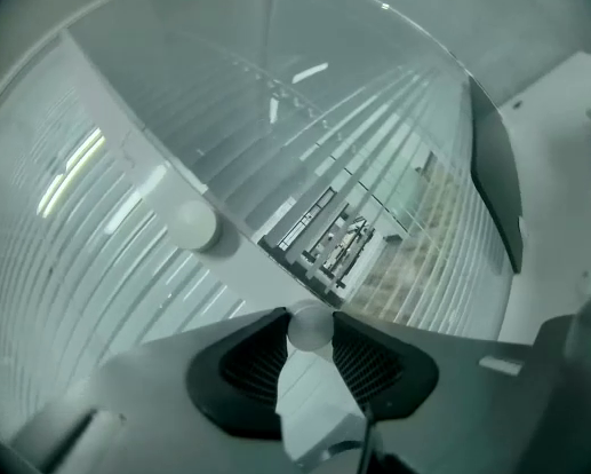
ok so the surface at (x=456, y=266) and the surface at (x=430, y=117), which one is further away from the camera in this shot the surface at (x=430, y=117)
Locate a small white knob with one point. (x=311, y=324)
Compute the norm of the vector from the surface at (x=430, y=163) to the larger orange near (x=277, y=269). not in frame
